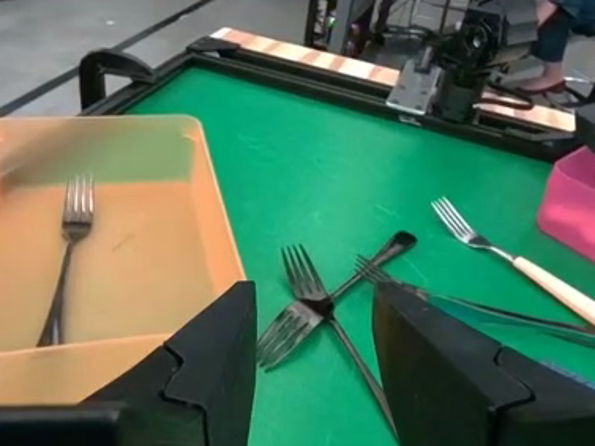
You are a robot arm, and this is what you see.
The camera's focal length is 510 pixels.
For point (153, 308) and point (436, 338), which is farther from the camera? Point (153, 308)
Give the depth of the amber plastic tray at pixel (125, 275) relative to the camera. ~39 centimetres
Checking: how far is point (437, 177) from my camera right now? ~57 centimetres
